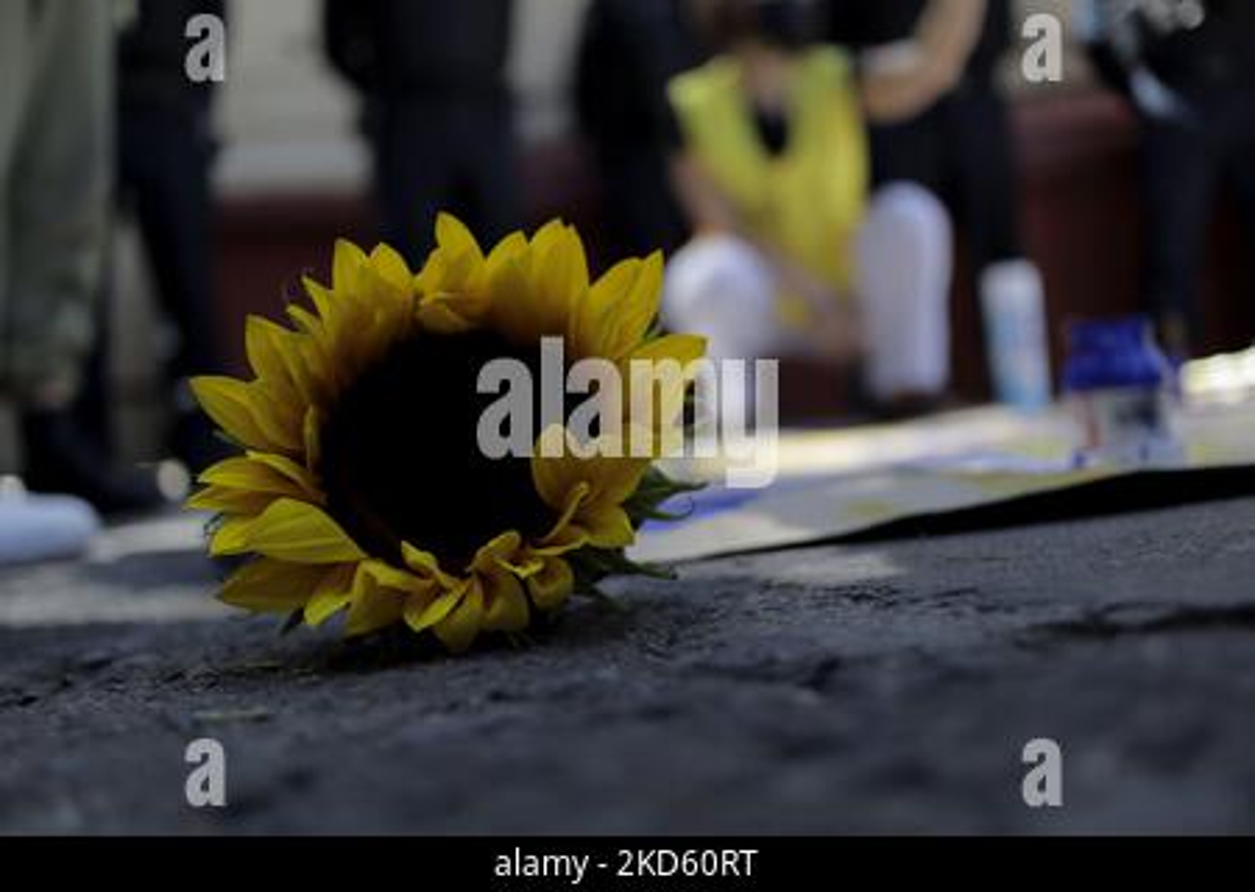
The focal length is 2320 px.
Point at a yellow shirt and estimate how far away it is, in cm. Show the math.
Location: (796, 174)
Edge pixels: (715, 59), (852, 280)
Span in the image = √((852 - 715)² + (280 - 59)²) = 260 px
Real span ≈ 51.9 cm
Depth = focal length × real span / span in the image = 2320 × 51.9 / 260 = 463.1 cm
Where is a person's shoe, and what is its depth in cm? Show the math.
Location: (82, 466)
Edge pixels: (20, 430), (154, 508)
Span in the image = √((154 - 20)² + (508 - 430)²) = 155 px
Real span ≈ 24.7 cm
Depth = focal length × real span / span in the image = 2320 × 24.7 / 155 = 369.7 cm
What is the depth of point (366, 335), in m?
2.193
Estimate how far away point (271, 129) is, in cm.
561.1
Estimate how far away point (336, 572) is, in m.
2.165
